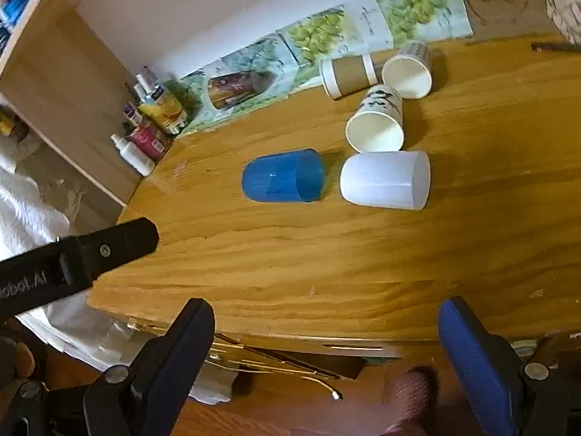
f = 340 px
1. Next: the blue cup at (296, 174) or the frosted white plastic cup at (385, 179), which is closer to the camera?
frosted white plastic cup
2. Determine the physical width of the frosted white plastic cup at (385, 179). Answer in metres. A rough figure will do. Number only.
0.06
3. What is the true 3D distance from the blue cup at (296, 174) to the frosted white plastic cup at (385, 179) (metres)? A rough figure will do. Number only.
0.11
